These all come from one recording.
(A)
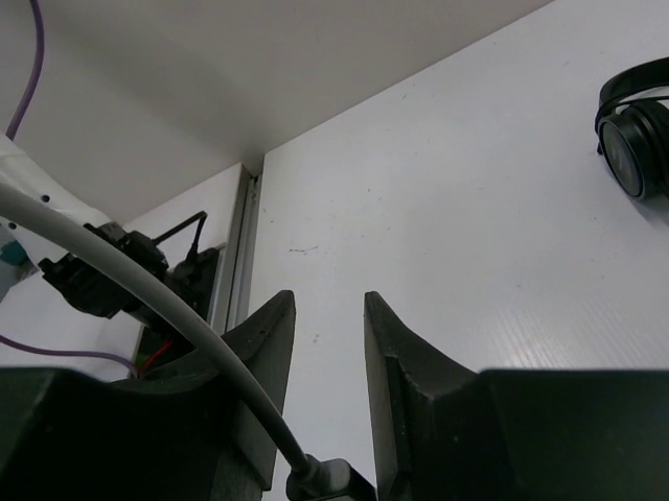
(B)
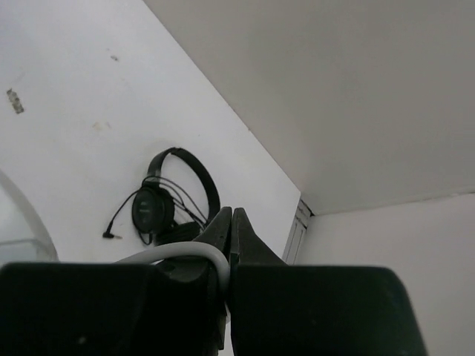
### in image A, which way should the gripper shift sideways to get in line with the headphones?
right

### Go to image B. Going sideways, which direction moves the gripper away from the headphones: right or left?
right

